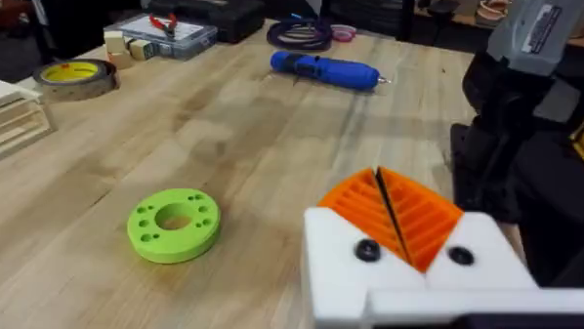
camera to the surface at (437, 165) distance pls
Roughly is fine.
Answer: ~49 cm
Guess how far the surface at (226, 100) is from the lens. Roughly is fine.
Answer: ~59 cm
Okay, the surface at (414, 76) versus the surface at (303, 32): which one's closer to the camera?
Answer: The surface at (414, 76)
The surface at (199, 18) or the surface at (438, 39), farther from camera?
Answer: The surface at (438, 39)
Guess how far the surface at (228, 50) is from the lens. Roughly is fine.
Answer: ~77 cm
